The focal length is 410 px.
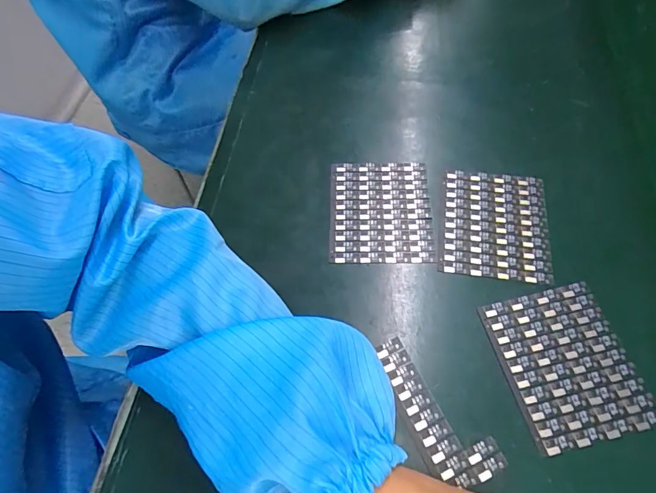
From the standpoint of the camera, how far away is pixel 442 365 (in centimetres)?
28.3

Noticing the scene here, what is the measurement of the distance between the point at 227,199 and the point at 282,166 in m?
0.06

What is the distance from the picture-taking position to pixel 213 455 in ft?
0.67

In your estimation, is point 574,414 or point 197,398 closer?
point 197,398

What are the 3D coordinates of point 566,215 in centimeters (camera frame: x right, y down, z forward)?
(19.3, -2.5, 33.1)

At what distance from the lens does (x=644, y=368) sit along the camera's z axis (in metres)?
0.27

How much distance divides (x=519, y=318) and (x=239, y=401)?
0.20m

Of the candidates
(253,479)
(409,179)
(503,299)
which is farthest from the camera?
(409,179)

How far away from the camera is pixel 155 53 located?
646 mm

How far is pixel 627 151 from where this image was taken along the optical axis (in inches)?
14.26

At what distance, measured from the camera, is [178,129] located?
0.69 metres

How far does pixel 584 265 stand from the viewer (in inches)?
12.25

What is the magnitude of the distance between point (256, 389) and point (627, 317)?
0.27 metres

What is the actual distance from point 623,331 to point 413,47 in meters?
0.34

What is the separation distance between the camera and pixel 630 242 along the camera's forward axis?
324mm

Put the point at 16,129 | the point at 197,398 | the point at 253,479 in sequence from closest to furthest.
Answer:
1. the point at 253,479
2. the point at 197,398
3. the point at 16,129

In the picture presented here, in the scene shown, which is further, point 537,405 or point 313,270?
point 313,270

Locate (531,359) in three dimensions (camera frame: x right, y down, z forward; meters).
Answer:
(0.139, 0.077, 0.279)

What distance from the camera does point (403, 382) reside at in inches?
10.88

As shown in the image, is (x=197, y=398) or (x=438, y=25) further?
(x=438, y=25)

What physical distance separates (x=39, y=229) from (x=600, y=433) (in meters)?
0.34

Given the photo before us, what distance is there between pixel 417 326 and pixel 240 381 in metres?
0.14

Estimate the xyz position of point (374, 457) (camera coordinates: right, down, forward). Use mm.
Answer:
(22, 101, 194)
